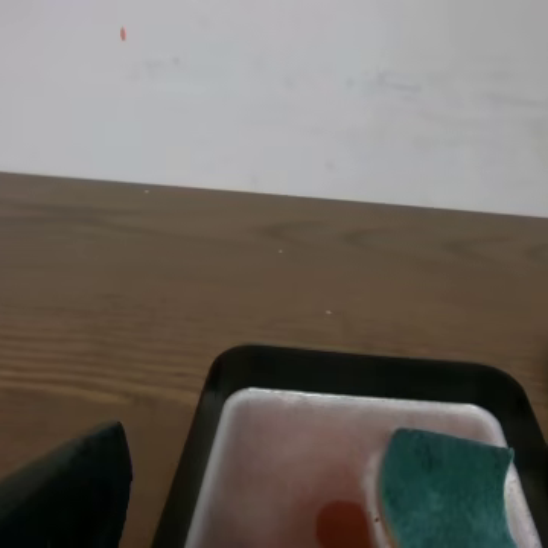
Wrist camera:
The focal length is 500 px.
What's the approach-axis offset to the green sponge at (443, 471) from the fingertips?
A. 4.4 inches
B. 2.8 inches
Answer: A. 4.4 inches
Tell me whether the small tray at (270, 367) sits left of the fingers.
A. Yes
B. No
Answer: A. Yes
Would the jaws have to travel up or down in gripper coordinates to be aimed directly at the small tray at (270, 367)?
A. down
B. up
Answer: A. down
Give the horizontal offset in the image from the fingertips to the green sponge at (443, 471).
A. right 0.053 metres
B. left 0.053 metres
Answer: A. right 0.053 metres
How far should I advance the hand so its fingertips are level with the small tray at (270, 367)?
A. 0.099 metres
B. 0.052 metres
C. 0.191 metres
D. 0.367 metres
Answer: C. 0.191 metres
